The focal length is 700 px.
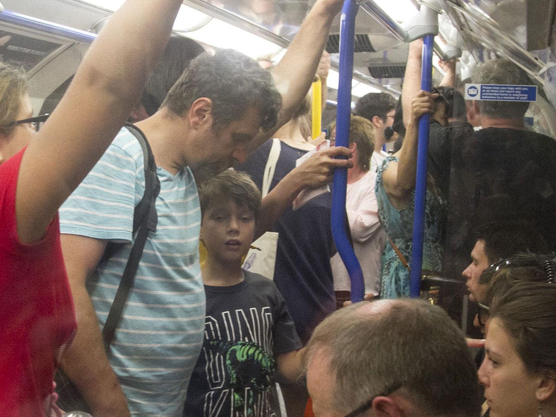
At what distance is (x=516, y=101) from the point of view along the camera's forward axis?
174 cm

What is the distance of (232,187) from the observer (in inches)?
57.9

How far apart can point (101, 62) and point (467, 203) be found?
4.09 ft

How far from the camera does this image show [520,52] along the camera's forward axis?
1683mm

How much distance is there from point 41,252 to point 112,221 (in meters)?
0.23

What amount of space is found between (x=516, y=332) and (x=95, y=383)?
3.00ft

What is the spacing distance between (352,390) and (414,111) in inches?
41.4

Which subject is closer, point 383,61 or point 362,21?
point 362,21

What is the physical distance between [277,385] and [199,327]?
0.42 meters

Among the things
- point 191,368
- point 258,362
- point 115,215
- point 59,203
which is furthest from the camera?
point 258,362

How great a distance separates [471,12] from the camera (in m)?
1.77

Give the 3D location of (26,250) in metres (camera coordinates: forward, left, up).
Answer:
(0.81, 0.30, -0.05)

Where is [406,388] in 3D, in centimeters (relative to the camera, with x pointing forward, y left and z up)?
(107, -19, -27)

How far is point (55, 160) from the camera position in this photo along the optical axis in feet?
2.54

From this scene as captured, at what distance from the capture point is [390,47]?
7.55 feet

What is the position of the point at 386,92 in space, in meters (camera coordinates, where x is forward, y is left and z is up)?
(2.62, -0.40, 0.43)

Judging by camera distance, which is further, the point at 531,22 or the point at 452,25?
the point at 452,25

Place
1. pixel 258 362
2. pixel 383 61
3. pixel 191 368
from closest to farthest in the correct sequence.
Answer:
pixel 191 368
pixel 258 362
pixel 383 61

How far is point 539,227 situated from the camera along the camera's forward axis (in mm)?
1739

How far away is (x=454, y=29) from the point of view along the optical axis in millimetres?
2089

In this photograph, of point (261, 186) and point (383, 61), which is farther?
point (383, 61)

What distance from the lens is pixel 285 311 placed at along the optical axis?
65.9 inches

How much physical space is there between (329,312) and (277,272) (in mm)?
195
